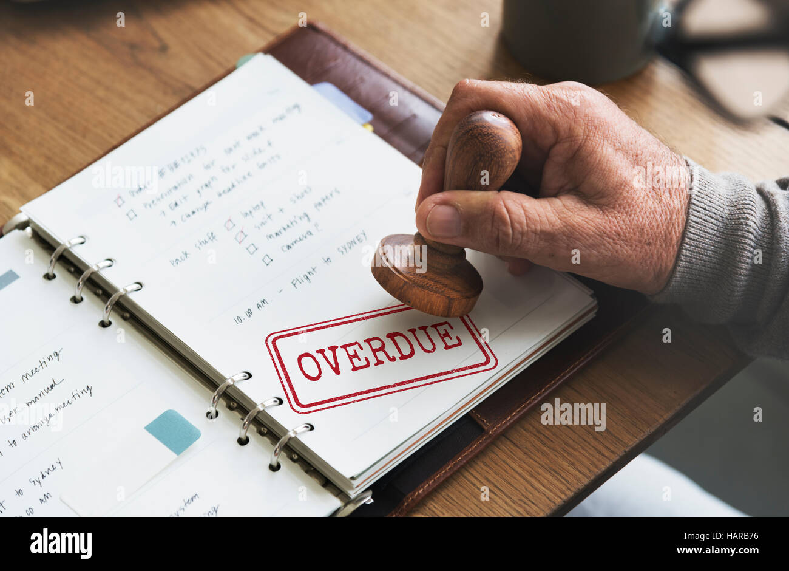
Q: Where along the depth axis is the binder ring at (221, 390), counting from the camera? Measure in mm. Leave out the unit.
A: 471
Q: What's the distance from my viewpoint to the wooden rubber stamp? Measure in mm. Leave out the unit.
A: 491
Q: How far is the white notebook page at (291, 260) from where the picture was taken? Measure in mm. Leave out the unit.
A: 510
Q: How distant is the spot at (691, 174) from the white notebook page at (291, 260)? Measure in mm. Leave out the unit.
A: 178
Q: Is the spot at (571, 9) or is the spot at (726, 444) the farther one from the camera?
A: spot at (726, 444)
